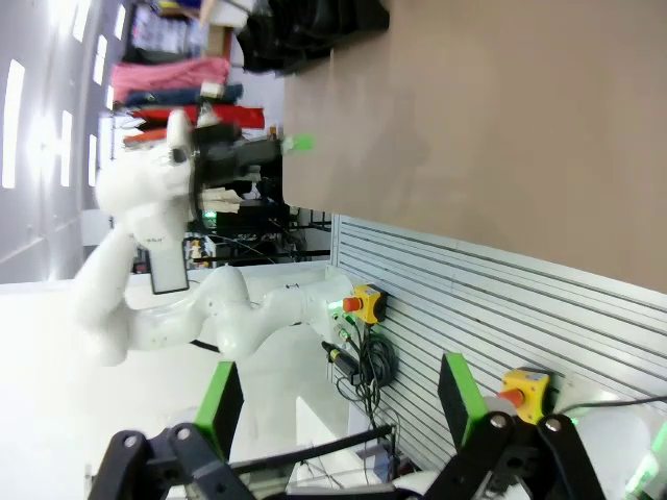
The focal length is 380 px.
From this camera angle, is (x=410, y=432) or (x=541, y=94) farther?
(x=410, y=432)

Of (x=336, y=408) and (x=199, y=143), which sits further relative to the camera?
(x=336, y=408)

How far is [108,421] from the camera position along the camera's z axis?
1.026 meters

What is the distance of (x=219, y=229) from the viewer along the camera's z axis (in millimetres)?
3007

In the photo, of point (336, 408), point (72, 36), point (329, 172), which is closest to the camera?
point (329, 172)

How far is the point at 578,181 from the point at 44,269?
197.93 inches

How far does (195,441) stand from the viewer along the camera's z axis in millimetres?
97

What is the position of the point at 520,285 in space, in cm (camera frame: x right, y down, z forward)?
(32.1, 4.7, 58.3)

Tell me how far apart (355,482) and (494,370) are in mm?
571

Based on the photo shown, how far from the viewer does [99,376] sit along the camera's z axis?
101.8 centimetres

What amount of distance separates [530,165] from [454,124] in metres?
0.149

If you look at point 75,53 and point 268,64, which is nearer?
point 268,64

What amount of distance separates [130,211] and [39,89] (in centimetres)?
454.8

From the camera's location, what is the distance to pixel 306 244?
3215 millimetres

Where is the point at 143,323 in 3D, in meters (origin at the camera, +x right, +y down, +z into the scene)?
(-0.427, 0.149, 0.782)

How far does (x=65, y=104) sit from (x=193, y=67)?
11.357 feet

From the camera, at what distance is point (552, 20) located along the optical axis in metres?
0.332

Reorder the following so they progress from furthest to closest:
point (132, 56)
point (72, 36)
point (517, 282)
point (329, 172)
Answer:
point (72, 36), point (132, 56), point (329, 172), point (517, 282)

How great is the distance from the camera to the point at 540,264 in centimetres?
54.6

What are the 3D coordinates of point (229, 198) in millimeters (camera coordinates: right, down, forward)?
(-560, -331, 2033)

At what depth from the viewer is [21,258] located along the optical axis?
10.441ft

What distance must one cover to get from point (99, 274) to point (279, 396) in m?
0.822

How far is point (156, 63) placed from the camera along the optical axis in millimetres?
1924
